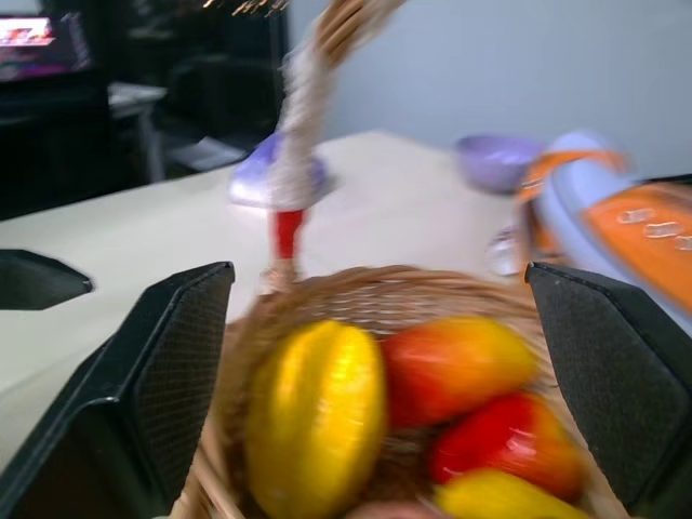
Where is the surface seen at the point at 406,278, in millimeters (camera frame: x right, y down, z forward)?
(37, 11, 242)

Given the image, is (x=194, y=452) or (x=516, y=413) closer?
(x=194, y=452)

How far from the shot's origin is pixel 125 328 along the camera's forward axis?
65 millimetres

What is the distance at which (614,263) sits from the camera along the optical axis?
0.981 ft

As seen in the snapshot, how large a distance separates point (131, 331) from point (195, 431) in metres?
0.023

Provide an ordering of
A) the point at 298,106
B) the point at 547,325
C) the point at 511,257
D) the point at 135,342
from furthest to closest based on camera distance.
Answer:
the point at 511,257
the point at 298,106
the point at 547,325
the point at 135,342

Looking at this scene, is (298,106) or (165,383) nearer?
(165,383)

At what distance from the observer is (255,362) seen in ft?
0.647

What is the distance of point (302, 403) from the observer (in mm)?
178

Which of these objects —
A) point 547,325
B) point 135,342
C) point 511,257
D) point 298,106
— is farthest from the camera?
point 511,257

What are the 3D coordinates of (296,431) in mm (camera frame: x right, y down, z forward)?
(-18, 70, 171)

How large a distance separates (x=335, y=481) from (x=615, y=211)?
0.906ft

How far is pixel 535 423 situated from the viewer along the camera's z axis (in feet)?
0.654

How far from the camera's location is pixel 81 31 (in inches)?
37.66

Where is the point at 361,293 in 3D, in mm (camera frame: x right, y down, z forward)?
(11, 19, 237)

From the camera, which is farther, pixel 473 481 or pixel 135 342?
pixel 473 481

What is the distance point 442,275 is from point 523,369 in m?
0.065

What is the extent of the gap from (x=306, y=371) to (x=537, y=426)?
0.365 ft

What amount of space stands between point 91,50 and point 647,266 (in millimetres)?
1153

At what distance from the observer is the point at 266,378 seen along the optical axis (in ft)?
0.622

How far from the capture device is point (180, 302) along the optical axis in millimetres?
71

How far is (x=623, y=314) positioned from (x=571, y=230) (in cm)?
28.5

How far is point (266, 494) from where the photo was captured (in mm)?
163
